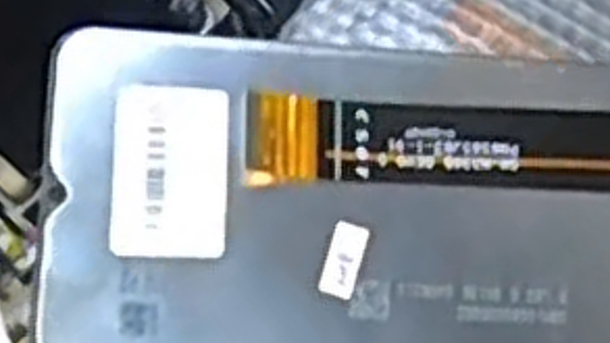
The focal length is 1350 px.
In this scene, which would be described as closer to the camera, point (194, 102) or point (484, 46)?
point (194, 102)

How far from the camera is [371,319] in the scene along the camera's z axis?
0.899ft

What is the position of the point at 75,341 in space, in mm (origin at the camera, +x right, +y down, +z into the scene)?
(-45, 33, 266)

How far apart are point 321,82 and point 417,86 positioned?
21 mm

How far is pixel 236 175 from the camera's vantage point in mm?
276

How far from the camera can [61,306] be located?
26.8cm

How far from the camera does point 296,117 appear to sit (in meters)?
0.280

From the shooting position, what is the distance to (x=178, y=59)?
282 millimetres

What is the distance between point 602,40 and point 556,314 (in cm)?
19.2

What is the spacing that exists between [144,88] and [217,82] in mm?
15

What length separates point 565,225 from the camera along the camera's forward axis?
0.929 feet

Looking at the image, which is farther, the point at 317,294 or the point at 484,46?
the point at 484,46

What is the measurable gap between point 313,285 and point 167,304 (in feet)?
0.097

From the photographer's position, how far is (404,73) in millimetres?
287

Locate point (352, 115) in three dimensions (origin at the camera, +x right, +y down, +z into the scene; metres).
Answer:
(0.010, -0.012, 0.283)

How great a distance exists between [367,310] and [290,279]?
17 millimetres

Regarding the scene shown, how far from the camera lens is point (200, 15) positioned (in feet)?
1.521

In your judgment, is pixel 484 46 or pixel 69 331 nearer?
pixel 69 331

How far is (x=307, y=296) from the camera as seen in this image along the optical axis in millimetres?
273

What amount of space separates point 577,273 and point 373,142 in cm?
5.1

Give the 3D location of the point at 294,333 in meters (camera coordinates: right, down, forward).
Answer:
(-0.002, 0.033, 0.271)
